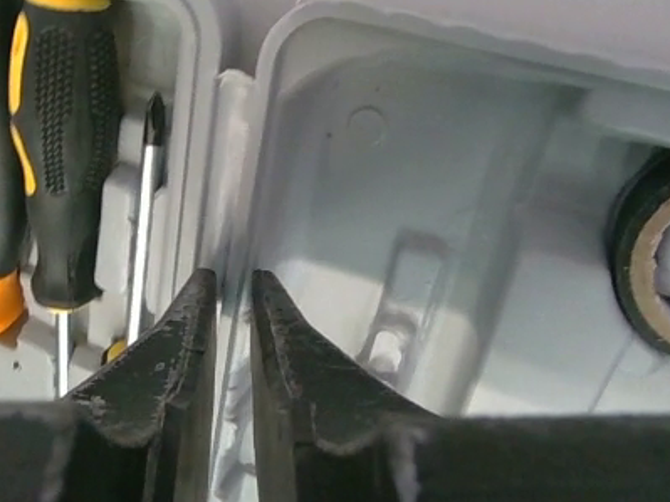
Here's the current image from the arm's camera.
1. The screwdriver at <64, 71>: which way does the case at <423, 173> have to move to get there, right or left?
left
2. If the screwdriver at <64, 71> were slid to the case at <423, 173>, which way would it move in the image, down or up?
down
